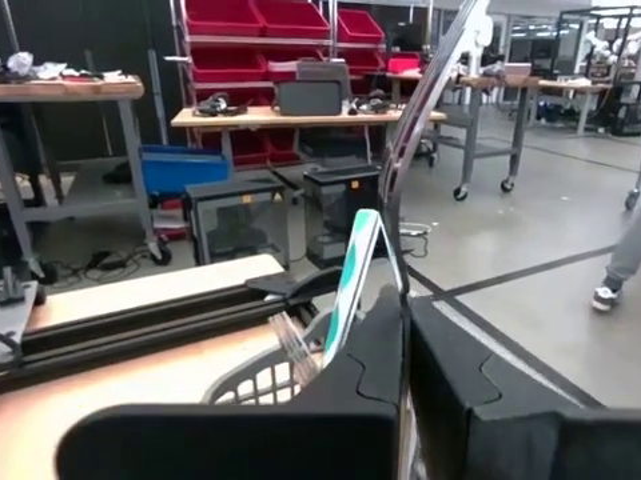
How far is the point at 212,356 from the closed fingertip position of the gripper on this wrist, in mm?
399

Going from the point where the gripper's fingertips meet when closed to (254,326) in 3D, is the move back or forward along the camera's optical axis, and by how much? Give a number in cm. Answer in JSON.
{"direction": "forward", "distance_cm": 41.1}

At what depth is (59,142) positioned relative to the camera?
3367mm

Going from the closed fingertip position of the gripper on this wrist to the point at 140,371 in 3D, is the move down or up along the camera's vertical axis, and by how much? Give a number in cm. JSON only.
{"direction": "down", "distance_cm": 11.4}

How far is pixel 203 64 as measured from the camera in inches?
133.30

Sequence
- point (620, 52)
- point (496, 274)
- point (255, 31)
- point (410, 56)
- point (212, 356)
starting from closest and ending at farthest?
point (212, 356)
point (496, 274)
point (255, 31)
point (410, 56)
point (620, 52)

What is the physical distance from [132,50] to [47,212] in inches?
75.46

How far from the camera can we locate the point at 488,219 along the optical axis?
125.16 inches

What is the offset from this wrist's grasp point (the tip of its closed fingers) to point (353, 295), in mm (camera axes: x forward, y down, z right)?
(125, 11, -2)

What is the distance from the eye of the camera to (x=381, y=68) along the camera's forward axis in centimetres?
376.6

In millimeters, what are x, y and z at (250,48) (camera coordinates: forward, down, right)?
(3435, -1493, -538)

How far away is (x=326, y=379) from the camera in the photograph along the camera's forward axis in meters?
0.065

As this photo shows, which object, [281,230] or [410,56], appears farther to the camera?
[410,56]

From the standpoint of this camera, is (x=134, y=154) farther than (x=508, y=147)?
No

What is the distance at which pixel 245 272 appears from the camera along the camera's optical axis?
0.631 metres

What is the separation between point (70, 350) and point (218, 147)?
2.995 m

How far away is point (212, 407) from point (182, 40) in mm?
3808

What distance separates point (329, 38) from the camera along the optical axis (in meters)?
3.475

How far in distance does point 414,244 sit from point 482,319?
34.91 inches

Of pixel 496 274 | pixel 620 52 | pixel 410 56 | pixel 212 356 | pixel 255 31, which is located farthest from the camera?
pixel 620 52

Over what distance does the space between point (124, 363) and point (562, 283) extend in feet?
7.717

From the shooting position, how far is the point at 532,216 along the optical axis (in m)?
3.218

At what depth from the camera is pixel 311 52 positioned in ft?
11.802

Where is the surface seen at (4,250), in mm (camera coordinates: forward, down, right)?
(2413, 54, -1653)

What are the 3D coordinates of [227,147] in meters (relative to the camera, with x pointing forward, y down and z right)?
(2.990, -0.625, -0.617)

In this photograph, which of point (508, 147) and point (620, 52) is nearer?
point (508, 147)

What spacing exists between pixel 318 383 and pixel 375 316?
0.031 m
